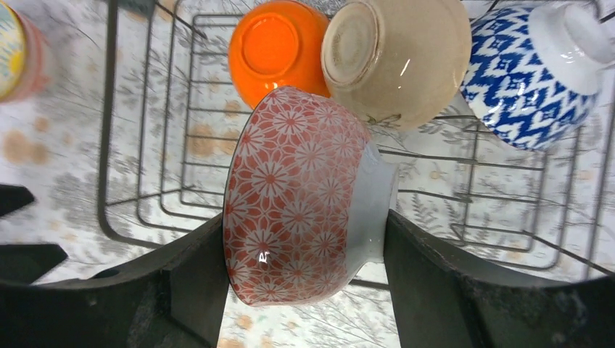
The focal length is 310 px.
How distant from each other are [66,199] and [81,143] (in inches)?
3.07

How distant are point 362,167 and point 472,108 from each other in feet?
0.455

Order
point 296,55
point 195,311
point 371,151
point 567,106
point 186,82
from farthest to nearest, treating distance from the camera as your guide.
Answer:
point 186,82
point 296,55
point 567,106
point 371,151
point 195,311

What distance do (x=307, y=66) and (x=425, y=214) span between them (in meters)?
0.189

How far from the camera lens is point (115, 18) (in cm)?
26.2

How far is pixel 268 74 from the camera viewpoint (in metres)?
0.271

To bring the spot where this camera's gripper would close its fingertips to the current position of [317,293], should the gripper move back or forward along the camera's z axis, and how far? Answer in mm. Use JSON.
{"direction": "back", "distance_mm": 21}

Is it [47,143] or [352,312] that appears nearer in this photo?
[352,312]

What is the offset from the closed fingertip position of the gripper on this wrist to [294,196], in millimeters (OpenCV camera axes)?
(-5, -11, -34)

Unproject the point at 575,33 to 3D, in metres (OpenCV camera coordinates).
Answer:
(0.164, -0.089, 0.192)

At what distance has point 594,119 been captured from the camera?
11.48 inches

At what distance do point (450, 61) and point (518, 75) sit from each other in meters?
0.043

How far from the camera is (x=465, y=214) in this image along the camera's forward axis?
1.043ft

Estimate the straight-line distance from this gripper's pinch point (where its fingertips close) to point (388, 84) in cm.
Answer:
11.6

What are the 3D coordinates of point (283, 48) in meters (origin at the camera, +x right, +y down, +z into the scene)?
(-0.023, -0.110, 0.266)

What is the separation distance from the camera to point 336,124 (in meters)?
0.132

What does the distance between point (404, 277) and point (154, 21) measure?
40.9 centimetres

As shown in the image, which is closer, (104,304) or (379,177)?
(104,304)

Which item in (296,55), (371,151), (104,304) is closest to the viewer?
(104,304)

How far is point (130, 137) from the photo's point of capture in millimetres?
389

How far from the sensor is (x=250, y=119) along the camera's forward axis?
0.410 feet

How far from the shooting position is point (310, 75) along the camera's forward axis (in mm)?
275

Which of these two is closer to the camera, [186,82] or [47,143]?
[186,82]

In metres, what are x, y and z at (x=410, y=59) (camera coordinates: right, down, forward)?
(0.066, -0.077, 0.204)

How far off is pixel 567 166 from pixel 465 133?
0.099m

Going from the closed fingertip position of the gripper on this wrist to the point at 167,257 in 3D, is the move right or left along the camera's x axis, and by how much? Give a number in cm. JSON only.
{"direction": "left", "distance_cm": 3.9}

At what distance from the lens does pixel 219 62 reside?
36.0cm
